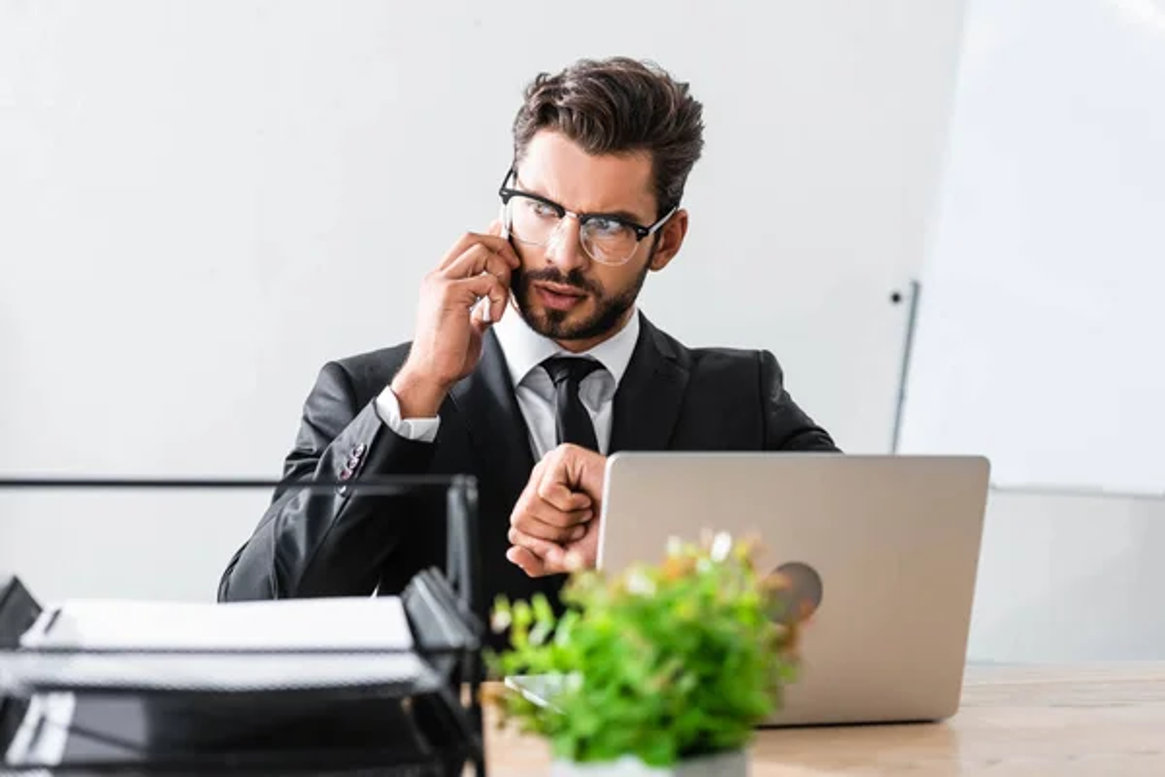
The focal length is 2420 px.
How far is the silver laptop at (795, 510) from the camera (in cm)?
171.9
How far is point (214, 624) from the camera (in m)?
1.397
